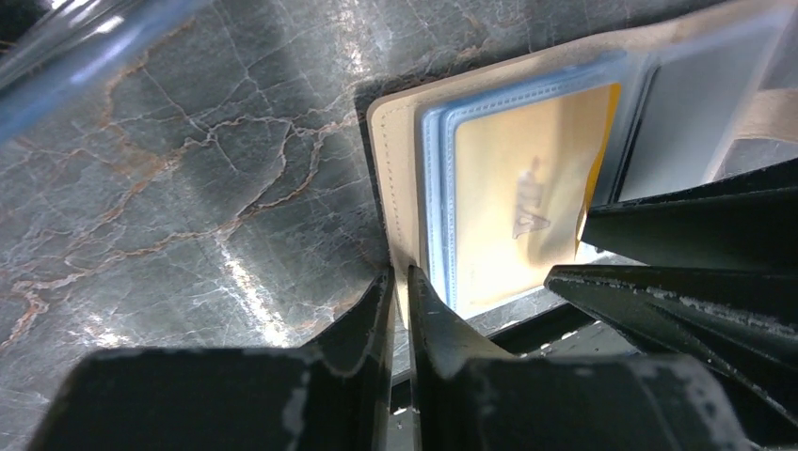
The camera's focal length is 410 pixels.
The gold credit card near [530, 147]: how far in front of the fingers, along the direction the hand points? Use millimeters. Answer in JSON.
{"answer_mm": 20}

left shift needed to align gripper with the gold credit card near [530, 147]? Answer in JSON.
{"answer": false}

